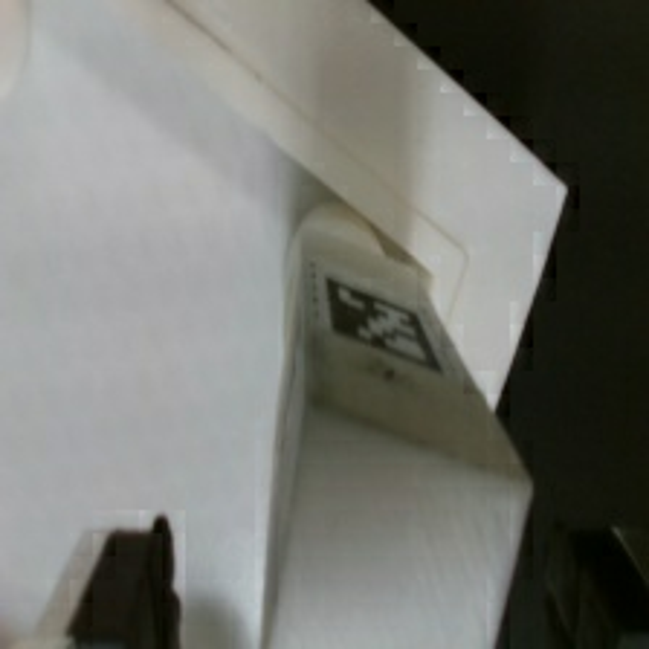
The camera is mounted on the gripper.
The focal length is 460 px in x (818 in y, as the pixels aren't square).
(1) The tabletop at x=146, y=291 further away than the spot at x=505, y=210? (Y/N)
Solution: Y
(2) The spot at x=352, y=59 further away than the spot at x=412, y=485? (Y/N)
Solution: Y
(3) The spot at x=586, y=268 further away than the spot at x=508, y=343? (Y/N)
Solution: Y
